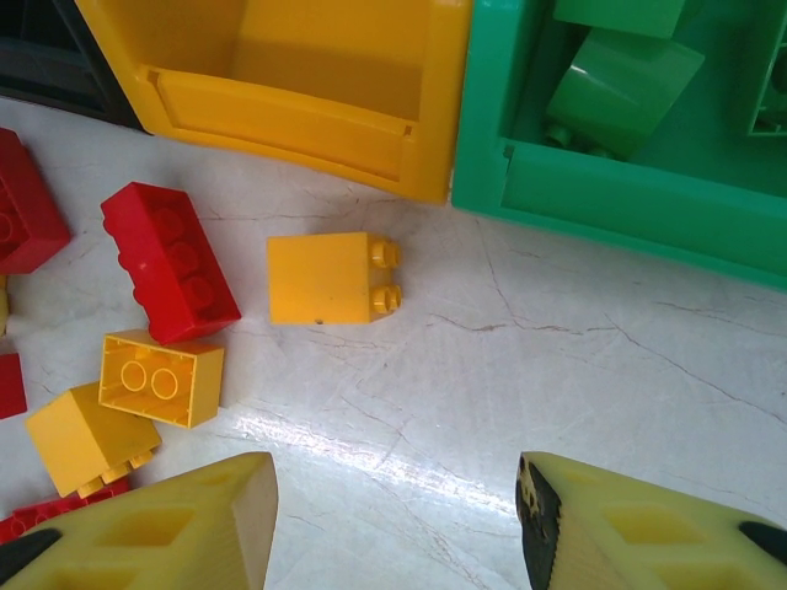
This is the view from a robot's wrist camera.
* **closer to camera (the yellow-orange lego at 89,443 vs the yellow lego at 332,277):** The yellow lego.
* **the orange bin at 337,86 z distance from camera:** 0.191 m.
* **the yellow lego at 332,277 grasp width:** 0.030 m.
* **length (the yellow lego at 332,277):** 0.045 m.
